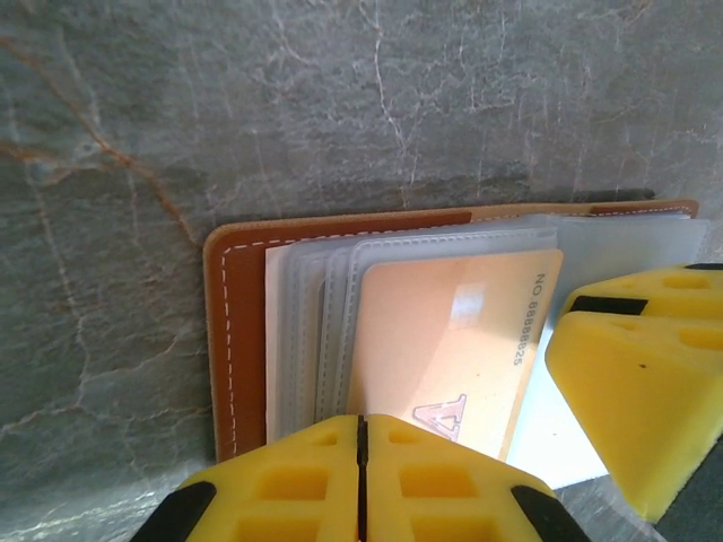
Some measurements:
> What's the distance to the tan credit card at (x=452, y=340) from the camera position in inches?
It's 4.0 in away.
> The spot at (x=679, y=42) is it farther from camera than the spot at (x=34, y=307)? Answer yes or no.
Yes.
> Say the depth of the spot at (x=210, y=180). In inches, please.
Around 2.8 in.
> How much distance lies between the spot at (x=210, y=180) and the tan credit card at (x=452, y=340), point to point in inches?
Estimated: 2.4 in.
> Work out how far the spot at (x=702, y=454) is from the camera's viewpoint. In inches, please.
It's 3.0 in away.
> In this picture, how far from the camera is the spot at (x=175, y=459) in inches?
3.5 in from the camera.
